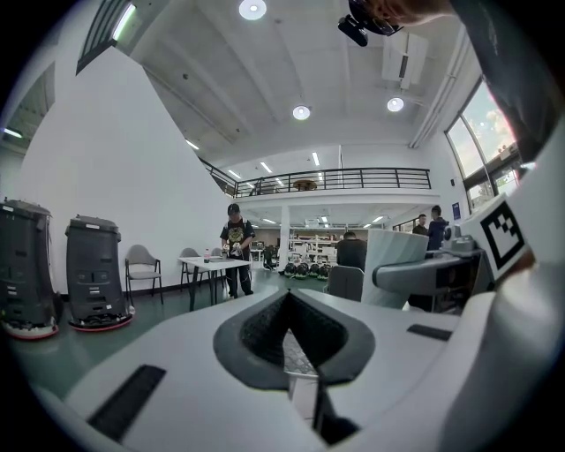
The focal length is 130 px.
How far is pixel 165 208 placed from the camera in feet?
5.80

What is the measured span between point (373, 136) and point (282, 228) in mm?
4760

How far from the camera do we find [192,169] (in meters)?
2.20

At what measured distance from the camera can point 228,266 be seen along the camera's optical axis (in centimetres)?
134.3

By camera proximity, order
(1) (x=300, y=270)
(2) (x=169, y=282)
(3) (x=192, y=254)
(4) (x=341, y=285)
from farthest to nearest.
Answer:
1. (1) (x=300, y=270)
2. (3) (x=192, y=254)
3. (2) (x=169, y=282)
4. (4) (x=341, y=285)

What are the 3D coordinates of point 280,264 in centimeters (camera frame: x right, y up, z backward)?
(-11.3, -121.7, -406.6)

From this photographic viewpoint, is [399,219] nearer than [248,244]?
No

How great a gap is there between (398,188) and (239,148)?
6.59 metres

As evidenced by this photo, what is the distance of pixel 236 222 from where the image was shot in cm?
196.4

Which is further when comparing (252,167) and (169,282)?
(252,167)

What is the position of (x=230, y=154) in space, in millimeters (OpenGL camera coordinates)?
(-2647, 3580, -5929)

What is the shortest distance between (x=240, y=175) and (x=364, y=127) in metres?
7.05

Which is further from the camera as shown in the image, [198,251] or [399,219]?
[399,219]

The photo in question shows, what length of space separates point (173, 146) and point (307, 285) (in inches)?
158.71

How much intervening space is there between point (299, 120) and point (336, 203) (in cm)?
364.7

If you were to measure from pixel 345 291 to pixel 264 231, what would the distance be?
24.837 ft

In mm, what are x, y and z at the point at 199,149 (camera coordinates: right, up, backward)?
(-4539, 4076, -5859)

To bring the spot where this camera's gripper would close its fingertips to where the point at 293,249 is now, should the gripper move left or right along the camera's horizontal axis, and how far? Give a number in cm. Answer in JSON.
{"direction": "right", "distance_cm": 31.5}

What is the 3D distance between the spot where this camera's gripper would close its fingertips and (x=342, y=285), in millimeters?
1352

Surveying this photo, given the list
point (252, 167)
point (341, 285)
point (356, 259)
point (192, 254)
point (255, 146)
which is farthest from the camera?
point (252, 167)

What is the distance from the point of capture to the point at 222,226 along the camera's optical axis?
3206 millimetres

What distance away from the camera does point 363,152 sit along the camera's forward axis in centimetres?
442.2

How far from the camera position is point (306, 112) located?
3203mm

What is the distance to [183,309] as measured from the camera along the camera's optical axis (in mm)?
1362

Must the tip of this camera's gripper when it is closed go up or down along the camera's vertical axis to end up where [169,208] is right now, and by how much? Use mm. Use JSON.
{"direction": "up", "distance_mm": 337}

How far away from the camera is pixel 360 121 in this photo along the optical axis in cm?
373.5

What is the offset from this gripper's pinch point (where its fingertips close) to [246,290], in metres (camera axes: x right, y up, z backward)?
(-0.639, -1.058, -1.976)
